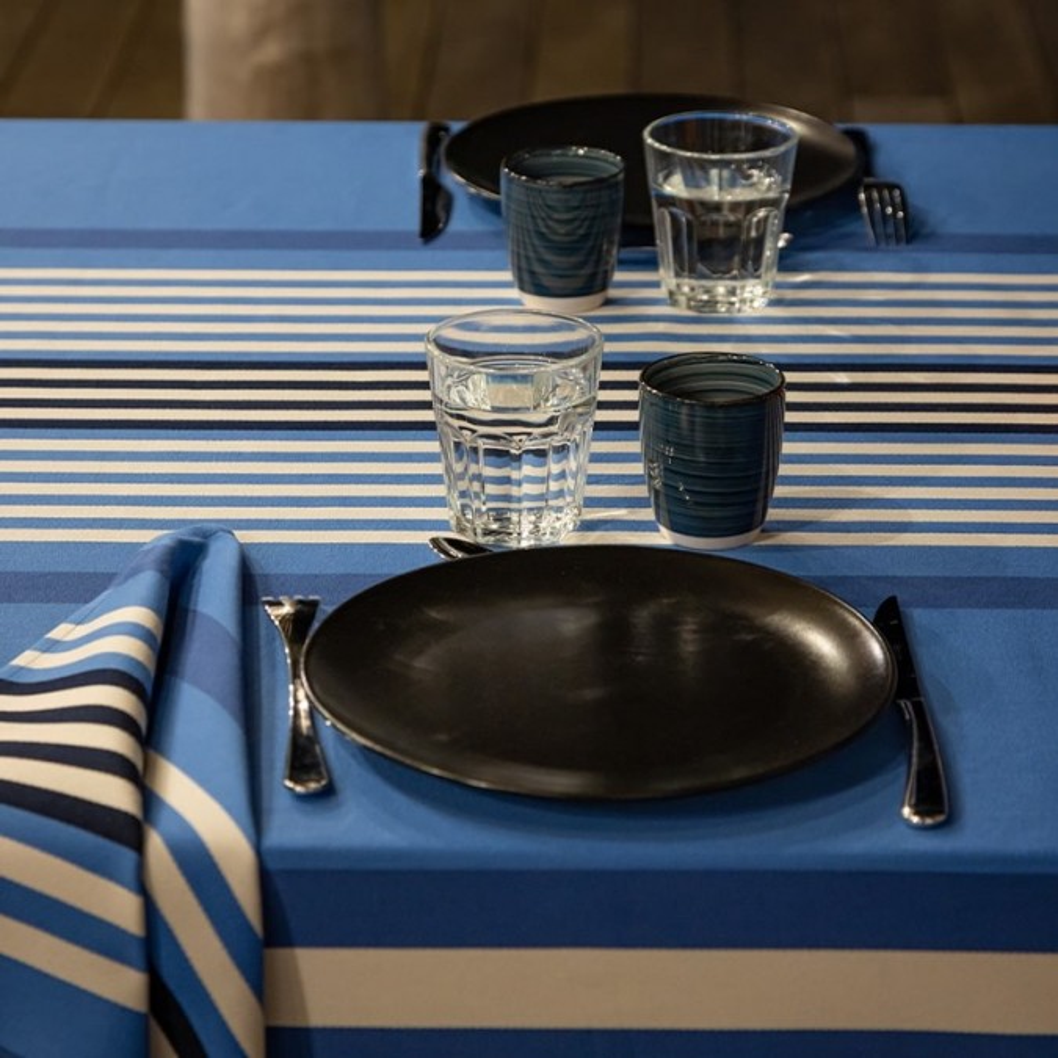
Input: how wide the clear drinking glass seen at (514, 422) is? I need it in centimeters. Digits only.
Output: 8
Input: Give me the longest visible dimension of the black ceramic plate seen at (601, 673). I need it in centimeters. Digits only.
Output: 27
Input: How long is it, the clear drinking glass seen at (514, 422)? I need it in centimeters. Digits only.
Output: 12
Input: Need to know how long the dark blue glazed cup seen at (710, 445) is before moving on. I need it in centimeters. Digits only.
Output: 10
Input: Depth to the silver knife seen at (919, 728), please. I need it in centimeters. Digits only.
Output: 128
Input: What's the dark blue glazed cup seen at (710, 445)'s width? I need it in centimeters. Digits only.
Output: 7
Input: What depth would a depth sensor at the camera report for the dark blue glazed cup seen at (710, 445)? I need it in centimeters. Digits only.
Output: 143
